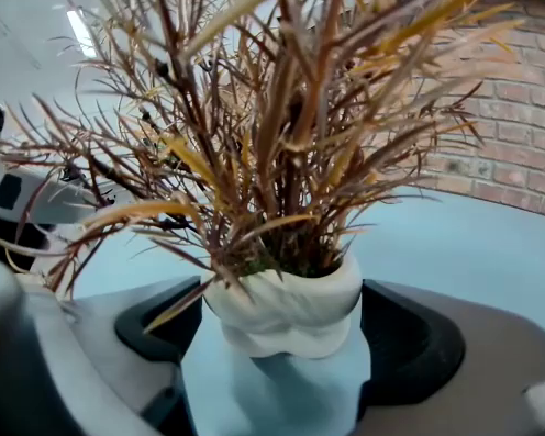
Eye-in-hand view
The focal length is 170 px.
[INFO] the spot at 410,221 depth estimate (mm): 245
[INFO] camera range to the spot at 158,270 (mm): 202
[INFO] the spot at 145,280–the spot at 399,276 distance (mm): 304
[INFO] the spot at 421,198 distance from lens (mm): 325
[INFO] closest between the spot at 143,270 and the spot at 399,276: spot at 399,276
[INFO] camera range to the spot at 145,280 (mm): 183
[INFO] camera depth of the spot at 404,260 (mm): 168
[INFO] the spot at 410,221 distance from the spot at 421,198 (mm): 157
